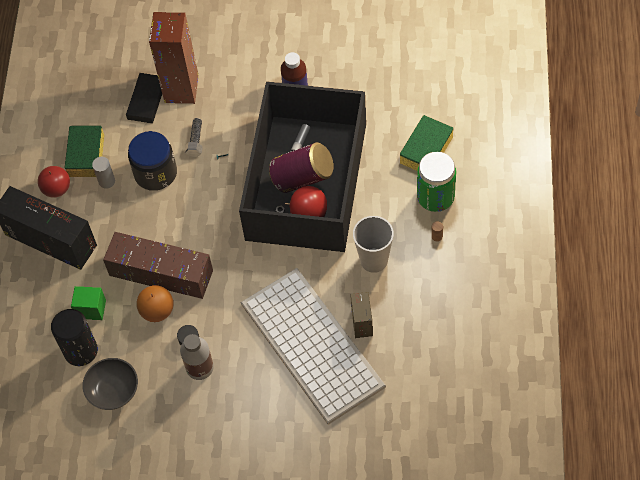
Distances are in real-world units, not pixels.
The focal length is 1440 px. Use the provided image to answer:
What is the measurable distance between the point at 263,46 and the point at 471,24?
44.6cm

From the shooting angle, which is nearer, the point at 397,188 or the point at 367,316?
the point at 367,316

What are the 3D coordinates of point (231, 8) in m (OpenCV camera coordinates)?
(-0.192, -0.502, 3.127)

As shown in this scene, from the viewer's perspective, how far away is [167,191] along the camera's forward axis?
9.563 feet

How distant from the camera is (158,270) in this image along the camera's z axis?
2.752 metres

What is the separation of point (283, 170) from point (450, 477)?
2.223 feet

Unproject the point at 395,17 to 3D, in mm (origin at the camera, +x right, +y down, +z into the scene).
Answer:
(162, -477, 3094)

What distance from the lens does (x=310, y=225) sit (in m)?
2.753

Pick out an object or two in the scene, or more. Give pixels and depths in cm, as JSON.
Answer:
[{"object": "bowl", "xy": [110, 383], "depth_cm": 271.6}, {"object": "box", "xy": [174, 57], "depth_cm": 287.0}]

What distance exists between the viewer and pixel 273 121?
2.979 meters

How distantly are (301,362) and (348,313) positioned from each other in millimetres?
139

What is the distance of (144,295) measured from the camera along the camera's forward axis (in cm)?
273.5

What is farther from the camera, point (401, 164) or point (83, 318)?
point (401, 164)

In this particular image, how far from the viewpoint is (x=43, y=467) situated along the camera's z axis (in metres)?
2.647

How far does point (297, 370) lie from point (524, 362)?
1.393ft

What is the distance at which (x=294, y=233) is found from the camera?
9.160 feet

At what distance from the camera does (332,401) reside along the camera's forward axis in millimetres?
2662

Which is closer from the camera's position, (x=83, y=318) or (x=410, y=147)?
(x=83, y=318)
